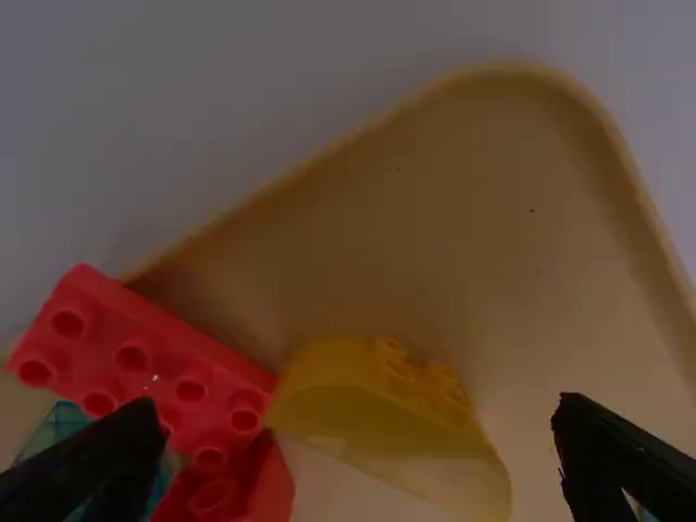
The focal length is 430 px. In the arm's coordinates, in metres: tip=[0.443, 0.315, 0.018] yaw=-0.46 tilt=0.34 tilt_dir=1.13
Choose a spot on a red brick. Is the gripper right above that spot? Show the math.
Red brick: at (141, 355)
Spot straight below the gripper: (359, 410)
Offset right in the picture: about -0.056 m
Offset up in the picture: about 0.009 m
Picture right, in the arm's axes = (cos(yaw), sin(yaw)) = (cos(-0.46), sin(-0.46)) = (0.896, -0.444)
Picture up, in the arm's axes = (-sin(yaw), cos(yaw)) = (0.444, 0.896)
Move = offset right * picture right + offset up * picture up = -0.056 * (0.896, -0.444) + 0.009 * (0.444, 0.896) = (-0.046, 0.033) m
Goal = tip + move = (0.443, 0.315) + (-0.046, 0.033) = (0.397, 0.348) m
Distance to move = sqrt((-0.046)^2 + 0.033^2) = 0.057 m
Lined up (within 0.02 m)? 0.057 >= 0.02, so no
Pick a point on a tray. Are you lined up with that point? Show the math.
Tray: at (458, 218)
Spot straight below the gripper: (359, 410)
Offset right in the picture: about 0.027 m
Offset up in the picture: about 0.044 m
Picture right, in the arm's axes = (cos(yaw), sin(yaw)) = (cos(-0.46), sin(-0.46)) = (0.896, -0.444)
Picture up, in the arm's axes = (-sin(yaw), cos(yaw)) = (0.444, 0.896)
Move = offset right * picture right + offset up * picture up = 0.027 * (0.896, -0.444) + 0.044 * (0.444, 0.896) = (0.044, 0.027) m
Goal = tip + move = (0.443, 0.315) + (0.044, 0.027) = (0.487, 0.342) m
Distance to move = sqrt(0.044^2 + 0.027^2) = 0.052 m
Lined up (within 0.02 m)? 0.052 >= 0.02, so no
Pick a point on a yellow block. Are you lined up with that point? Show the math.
Yellow block: at (381, 408)
Spot straight below the gripper: (359, 410)
Offset right in the picture: about 0.004 m
Offset up in the picture: about 0.000 m
Picture right, in the arm's axes = (cos(yaw), sin(yaw)) = (cos(-0.46), sin(-0.46)) = (0.896, -0.444)
Picture up, in the arm's axes = (-sin(yaw), cos(yaw)) = (0.444, 0.896)
Move = offset right * picture right + offset up * picture up = 0.004 * (0.896, -0.444) + 0.000 * (0.444, 0.896) = (0.004, -0.002) m
Goal = tip + move = (0.443, 0.315) + (0.004, -0.002) = (0.447, 0.313) m
Distance to move = sqrt(0.004^2 + (-0.002)^2) = 0.004 m
Lined up (within 0.02 m)? 0.004 < 0.02, so yes
